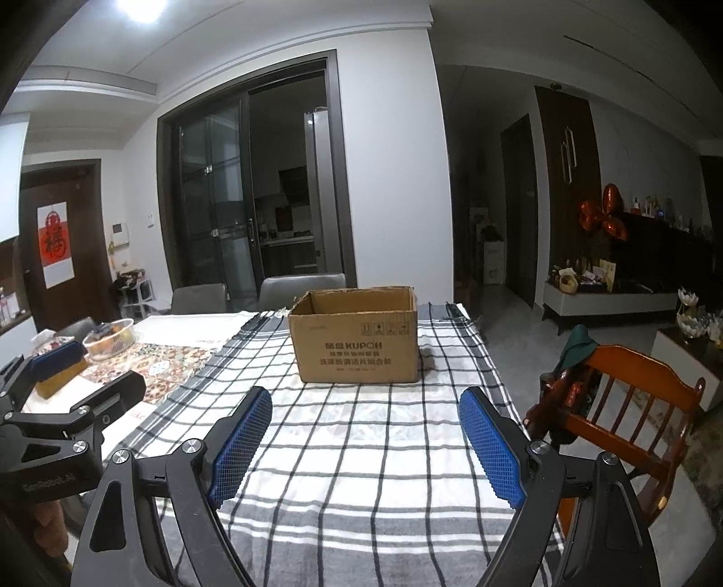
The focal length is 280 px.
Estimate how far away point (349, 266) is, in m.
1.69
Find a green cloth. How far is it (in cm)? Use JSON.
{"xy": [578, 347], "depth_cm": 45.3}
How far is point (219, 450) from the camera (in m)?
0.07
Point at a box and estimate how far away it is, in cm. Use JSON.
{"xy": [347, 335], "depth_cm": 48.7}
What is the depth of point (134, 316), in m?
1.81
